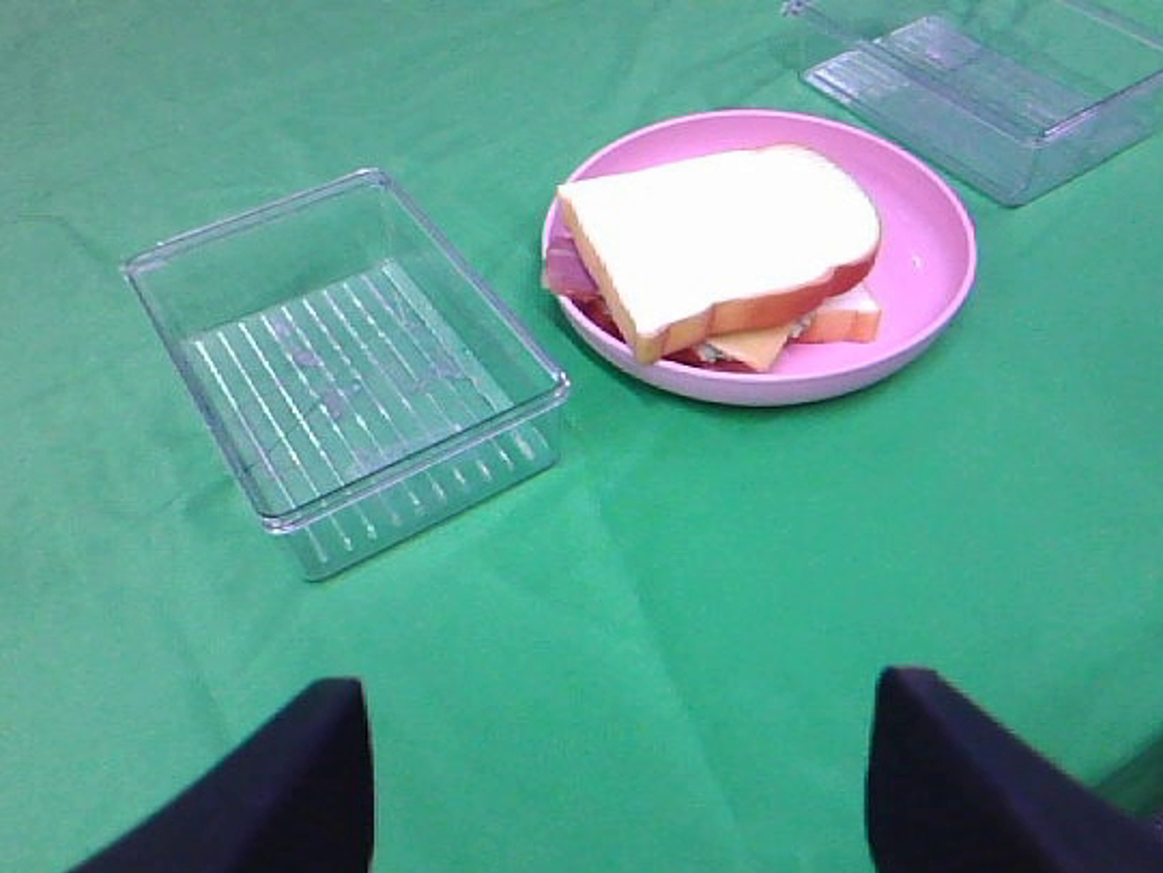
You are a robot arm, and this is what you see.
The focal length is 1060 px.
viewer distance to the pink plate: 537 mm
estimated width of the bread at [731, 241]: 138 mm
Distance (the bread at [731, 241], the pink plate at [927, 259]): 115 mm
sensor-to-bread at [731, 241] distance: 488 mm
